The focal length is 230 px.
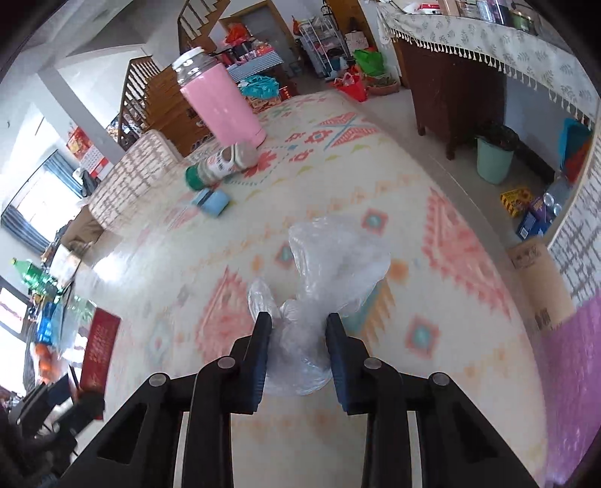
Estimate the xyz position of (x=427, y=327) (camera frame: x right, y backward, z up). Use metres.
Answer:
(0.073, -0.109, -0.038)

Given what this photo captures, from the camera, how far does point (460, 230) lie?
0.419 ft

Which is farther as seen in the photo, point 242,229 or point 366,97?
point 366,97

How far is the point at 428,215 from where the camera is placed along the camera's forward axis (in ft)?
0.473

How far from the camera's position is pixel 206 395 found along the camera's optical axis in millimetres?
62

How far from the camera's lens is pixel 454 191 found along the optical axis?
0.474 feet

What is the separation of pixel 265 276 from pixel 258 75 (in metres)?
2.528

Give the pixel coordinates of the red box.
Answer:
(100,349)

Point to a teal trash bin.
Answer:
[494,158]

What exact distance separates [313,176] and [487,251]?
170 mm

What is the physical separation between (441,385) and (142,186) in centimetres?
73.0

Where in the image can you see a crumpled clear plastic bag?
(334,259)

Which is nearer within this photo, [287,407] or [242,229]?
[287,407]

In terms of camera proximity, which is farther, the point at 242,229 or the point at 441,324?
the point at 242,229

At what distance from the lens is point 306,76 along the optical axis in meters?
3.026

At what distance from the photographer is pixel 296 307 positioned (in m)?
0.128

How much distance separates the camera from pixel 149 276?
26.2 cm

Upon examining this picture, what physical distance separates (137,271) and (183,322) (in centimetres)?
17.3

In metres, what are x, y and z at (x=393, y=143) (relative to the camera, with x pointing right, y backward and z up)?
(0.100, -0.200, 0.119)

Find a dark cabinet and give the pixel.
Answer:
(451, 86)

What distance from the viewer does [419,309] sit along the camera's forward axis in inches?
4.60
